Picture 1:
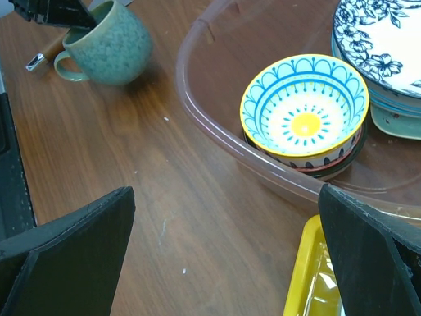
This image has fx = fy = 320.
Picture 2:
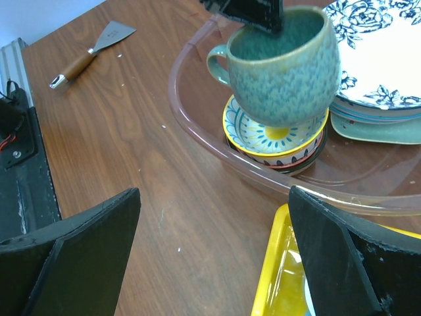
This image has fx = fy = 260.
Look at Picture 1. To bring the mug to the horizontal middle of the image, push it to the right.
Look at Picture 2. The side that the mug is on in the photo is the right.
